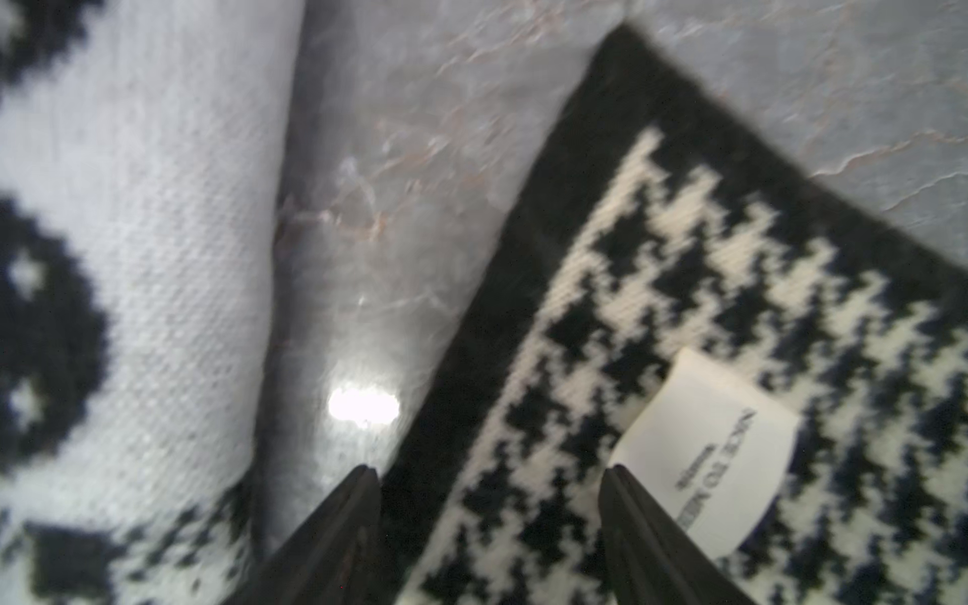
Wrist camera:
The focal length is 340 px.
I want to point straight at the black-and-white houndstooth scarf at 654,293. In my camera view, up or down? Tell me briefly.
Answer:
In the picture, up.
Do I correct left or right to get aligned with the black-and-white houndstooth scarf at 654,293? Tell me briefly.
Answer:
Should be right.
In the direction the gripper is pointing, how far off is the black-and-white houndstooth scarf at 654,293 (m)? Tell me briefly.
Answer:
Something like 0.056 m.
